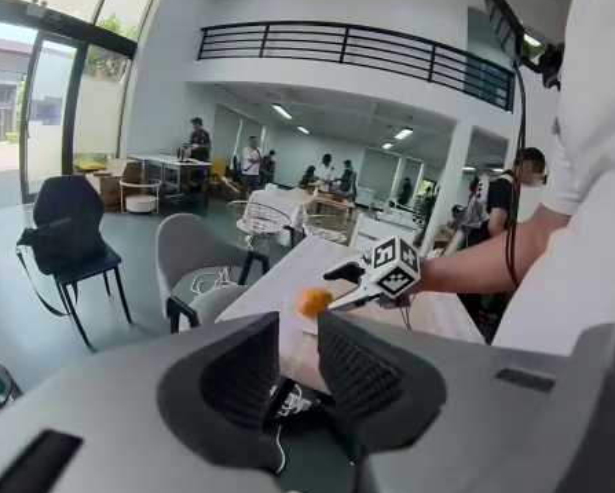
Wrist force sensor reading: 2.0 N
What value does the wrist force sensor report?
2.0 N
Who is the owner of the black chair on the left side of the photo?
The owner of the chair cannot be determined from the photo.
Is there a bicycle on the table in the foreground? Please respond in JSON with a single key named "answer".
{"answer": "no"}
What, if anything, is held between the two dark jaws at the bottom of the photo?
Nothing; the jaws are empty.
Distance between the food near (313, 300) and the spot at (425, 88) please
3.68 m
